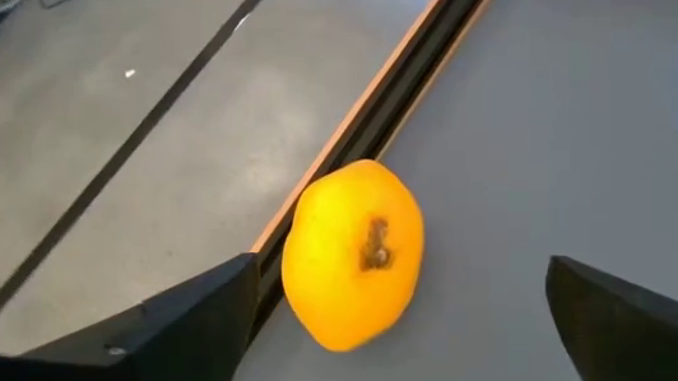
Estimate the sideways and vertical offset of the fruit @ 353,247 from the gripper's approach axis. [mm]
To line the gripper up with the fruit @ 353,247 in its own frame, it should move 17 millimetres to the left and 25 millimetres down.
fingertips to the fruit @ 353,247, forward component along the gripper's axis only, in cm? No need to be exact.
The fruit @ 353,247 is 6 centimetres ahead.
